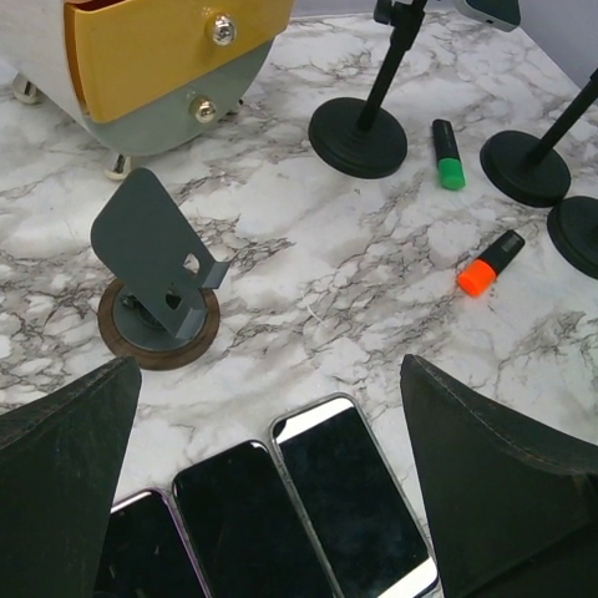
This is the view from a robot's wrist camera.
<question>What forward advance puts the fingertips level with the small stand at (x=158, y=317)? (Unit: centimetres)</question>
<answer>11.4</answer>
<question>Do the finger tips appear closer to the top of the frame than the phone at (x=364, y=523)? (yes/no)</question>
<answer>yes</answer>
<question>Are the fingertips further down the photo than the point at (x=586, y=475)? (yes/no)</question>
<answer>no</answer>
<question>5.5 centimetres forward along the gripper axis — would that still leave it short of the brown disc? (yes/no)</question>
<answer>yes</answer>
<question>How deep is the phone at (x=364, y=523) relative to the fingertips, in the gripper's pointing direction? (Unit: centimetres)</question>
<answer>1.9</answer>
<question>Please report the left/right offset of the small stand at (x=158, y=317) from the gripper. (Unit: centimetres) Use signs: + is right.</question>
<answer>-7.9</answer>
